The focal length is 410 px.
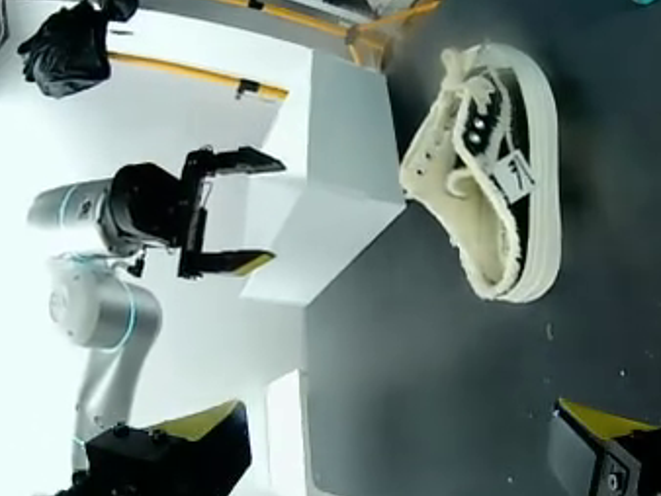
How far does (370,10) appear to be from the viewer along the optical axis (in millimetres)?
2328

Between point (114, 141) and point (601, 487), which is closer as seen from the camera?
point (601, 487)

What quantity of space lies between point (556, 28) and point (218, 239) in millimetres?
1591

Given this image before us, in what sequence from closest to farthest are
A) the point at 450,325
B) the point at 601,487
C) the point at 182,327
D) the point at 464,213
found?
the point at 601,487 → the point at 464,213 → the point at 450,325 → the point at 182,327

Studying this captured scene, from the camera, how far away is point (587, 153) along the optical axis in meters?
0.281

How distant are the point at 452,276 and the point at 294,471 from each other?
1093mm

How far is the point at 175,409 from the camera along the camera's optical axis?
146.1 centimetres

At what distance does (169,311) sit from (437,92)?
55.03 inches

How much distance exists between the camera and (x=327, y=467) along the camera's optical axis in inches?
25.74

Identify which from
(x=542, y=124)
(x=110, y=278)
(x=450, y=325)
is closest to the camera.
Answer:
(x=542, y=124)

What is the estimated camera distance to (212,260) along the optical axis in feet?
1.265

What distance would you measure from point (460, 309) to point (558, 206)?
0.154m

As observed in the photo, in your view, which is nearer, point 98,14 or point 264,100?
point 98,14

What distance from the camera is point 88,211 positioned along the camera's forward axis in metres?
0.410

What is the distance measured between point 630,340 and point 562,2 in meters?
0.333

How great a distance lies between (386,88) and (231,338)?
1267 mm

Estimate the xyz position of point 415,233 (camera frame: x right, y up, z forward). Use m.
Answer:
(0.105, 0.019, 0.508)

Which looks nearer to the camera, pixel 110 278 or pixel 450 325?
pixel 450 325

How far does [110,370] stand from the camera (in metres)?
0.493

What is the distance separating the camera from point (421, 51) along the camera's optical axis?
0.578 metres

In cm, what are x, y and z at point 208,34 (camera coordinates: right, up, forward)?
(-69.8, 113.7, 194.8)

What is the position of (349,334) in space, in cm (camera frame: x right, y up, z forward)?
(2.7, -13.5, 63.7)

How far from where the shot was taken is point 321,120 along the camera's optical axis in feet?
1.822
